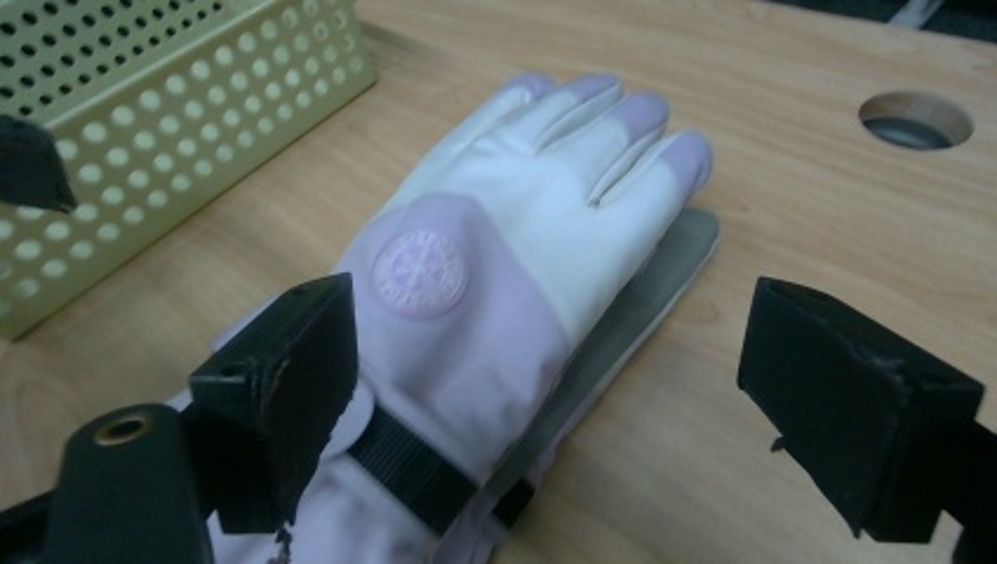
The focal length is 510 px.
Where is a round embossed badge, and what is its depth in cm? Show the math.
Pixel: (419, 271)
Opposite edges: (375, 272), (464, 272)
Size in the image = 464 − 375 = 89 px
True size ≈ 2.7 cm
Depth = focal length × true size ÷ size in the image = 510 × 2.7 ÷ 89 = 15.5 cm
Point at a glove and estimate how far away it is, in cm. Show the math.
Pixel: (492, 259)
Opposite edges: (353, 240), (554, 384)
Size in the image = √((554 − 353)² + (384 − 240)²) = 247 px
True size ≈ 8.2 cm
Depth = focal length × true size ÷ size in the image = 510 × 8.2 ÷ 247 = 16.9 cm
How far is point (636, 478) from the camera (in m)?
0.18
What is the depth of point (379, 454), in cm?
13.0
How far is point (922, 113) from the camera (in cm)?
27.3
